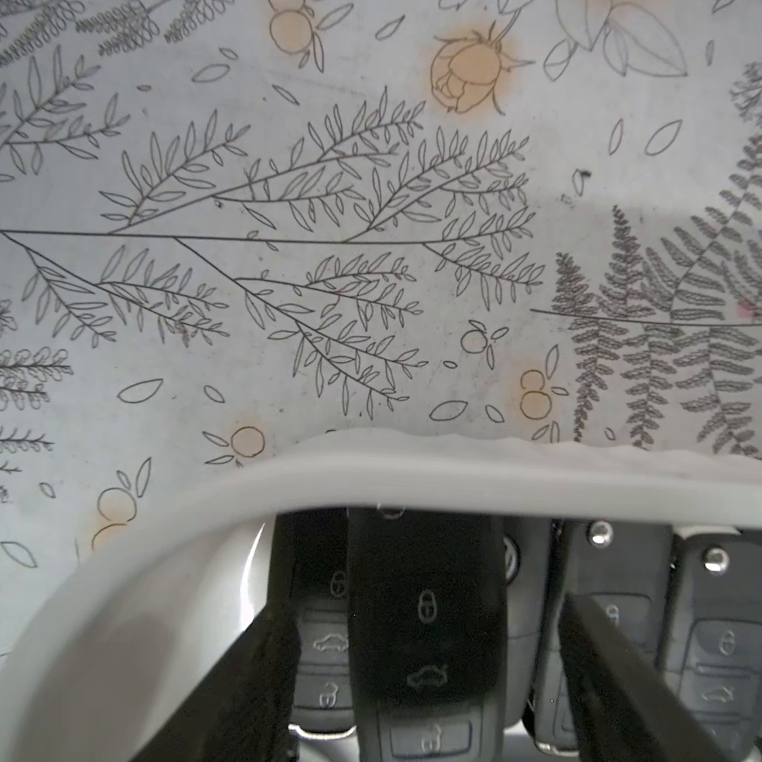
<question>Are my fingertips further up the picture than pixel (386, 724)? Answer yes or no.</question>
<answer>Yes</answer>
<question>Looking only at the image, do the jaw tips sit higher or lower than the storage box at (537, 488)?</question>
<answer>Lower</answer>
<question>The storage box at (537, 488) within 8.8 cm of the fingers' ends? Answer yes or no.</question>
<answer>Yes</answer>
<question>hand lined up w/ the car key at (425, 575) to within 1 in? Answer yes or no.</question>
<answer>Yes</answer>
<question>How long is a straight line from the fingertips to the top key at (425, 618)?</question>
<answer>0.005 m</answer>
